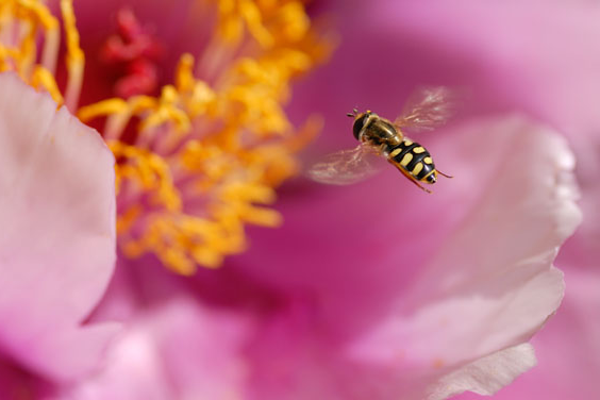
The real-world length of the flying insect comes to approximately 18mm.
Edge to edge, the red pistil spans 9mm.
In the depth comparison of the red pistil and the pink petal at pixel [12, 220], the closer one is the pink petal.
